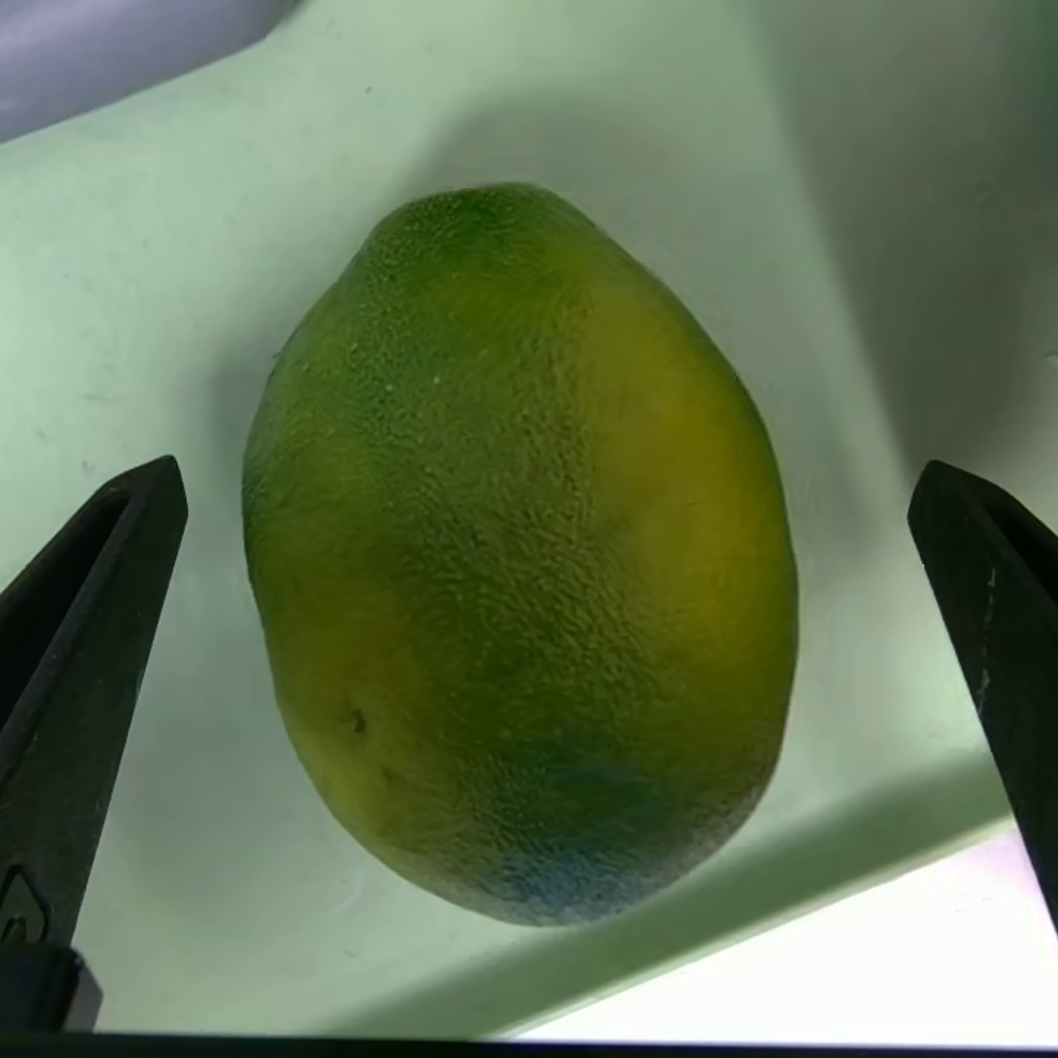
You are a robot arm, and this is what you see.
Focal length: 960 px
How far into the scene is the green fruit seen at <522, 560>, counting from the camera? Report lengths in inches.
It's 3.5in away.

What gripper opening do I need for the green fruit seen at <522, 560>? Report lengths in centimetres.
Approximately 5.5cm.

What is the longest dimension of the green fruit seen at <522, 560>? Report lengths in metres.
close to 0.079m

